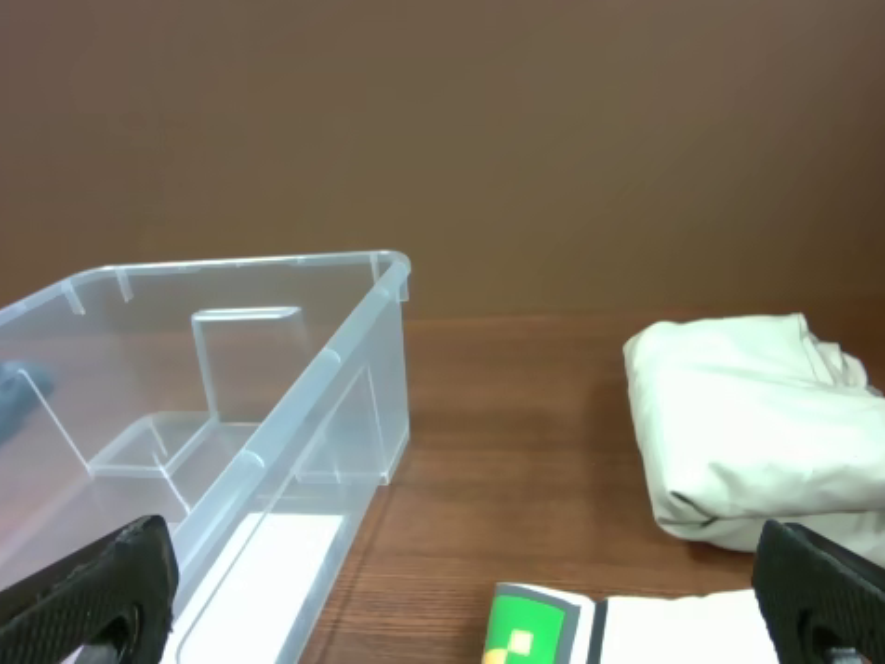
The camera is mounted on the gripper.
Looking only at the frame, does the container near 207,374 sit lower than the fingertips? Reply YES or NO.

NO.

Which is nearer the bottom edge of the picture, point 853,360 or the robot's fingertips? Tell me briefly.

The robot's fingertips are nearer the bottom of the picture than point 853,360.

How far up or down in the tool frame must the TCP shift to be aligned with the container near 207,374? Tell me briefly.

Move the gripper 165 millimetres down.

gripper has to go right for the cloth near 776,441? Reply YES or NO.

YES

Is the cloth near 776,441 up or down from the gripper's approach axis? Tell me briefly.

Go down.

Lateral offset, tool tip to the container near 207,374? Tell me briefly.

Probably 222 millimetres left.

